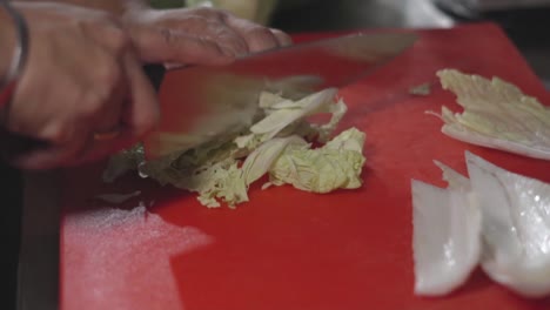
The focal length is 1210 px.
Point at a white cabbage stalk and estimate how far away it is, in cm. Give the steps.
Location: (443, 238)
Opposite edges: (443, 189), (443, 294)
Size in pixels = 294 − 189 = 105 px
Real size ≈ 6.2 cm
Distance from the camera = focal length × real size / size in pixels = 1210 × 6.2 / 105 = 71.4 cm
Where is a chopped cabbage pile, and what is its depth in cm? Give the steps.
Location: (261, 154)
Opposite edges: (104, 180), (364, 137)
Size in pixels = √((364 − 104)² + (180 − 137)²) = 264 px
Real size ≈ 17.5 cm
Distance from the camera = focal length × real size / size in pixels = 1210 × 17.5 / 264 = 80.2 cm
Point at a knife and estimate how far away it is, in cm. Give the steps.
Location: (256, 74)
Opposite edges: (143, 140), (414, 34)
Size in pixels = √((414 − 143)² + (140 − 34)²) = 291 px
Real size ≈ 19.2 cm
Distance from the camera = focal length × real size / size in pixels = 1210 × 19.2 / 291 = 79.8 cm
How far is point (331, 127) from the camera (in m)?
0.848
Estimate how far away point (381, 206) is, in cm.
78.5
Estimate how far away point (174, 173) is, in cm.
79.8
